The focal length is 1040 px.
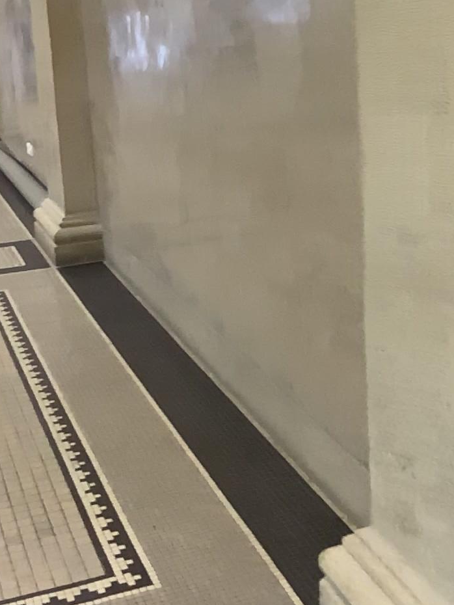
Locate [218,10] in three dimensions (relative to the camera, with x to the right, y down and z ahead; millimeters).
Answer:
(-32, -985, 3448)

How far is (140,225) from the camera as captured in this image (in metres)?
4.95

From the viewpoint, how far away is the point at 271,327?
340 cm

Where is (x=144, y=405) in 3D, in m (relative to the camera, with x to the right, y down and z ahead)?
(-0.30, 0.38, 3.91)

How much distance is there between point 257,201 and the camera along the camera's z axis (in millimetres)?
3356

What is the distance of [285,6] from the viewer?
2.90 m

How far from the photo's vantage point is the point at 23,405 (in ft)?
13.0

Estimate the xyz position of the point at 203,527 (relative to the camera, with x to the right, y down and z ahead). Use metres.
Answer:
(-0.07, 0.63, 3.04)

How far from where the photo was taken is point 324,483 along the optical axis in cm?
315

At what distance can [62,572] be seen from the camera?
2.88m

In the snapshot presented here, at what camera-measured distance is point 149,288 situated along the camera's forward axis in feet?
16.1

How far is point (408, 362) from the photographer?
2151 mm
